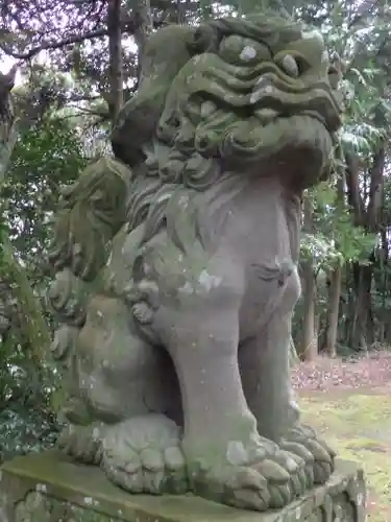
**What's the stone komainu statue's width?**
1.5 feet

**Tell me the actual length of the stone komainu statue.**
2.8 feet

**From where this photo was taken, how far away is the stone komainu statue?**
5.5 feet

